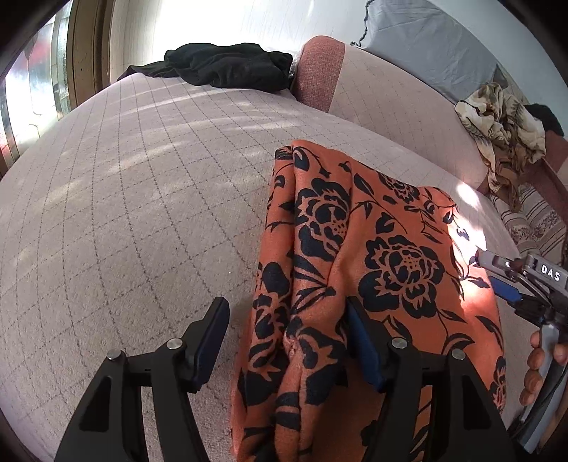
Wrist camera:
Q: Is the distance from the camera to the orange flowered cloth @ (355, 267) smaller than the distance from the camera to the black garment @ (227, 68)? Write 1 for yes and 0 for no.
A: 1
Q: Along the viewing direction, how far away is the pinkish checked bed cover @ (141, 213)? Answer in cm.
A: 15.5 centimetres
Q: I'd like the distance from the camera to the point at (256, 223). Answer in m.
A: 0.183 metres
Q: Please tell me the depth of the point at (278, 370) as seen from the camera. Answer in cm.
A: 8.9 centimetres
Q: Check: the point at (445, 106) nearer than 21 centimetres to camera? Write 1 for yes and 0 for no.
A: 0
